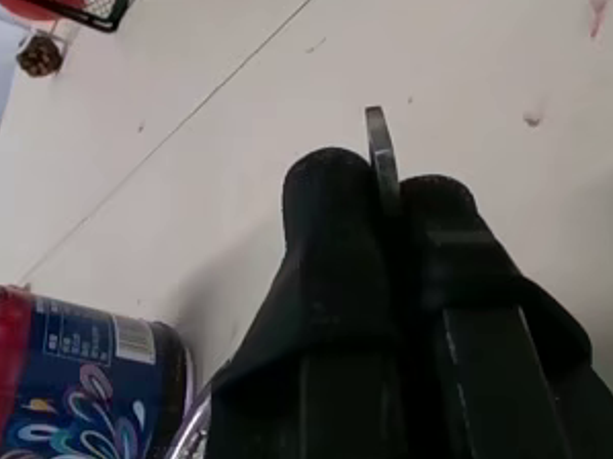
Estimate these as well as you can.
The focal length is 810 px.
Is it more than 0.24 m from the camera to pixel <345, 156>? nope
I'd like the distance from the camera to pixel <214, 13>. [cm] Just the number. 35
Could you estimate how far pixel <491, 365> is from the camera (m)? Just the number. 0.07
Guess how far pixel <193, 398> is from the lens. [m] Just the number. 0.26
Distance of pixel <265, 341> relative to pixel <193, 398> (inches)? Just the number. 8
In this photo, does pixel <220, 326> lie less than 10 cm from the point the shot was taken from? nope
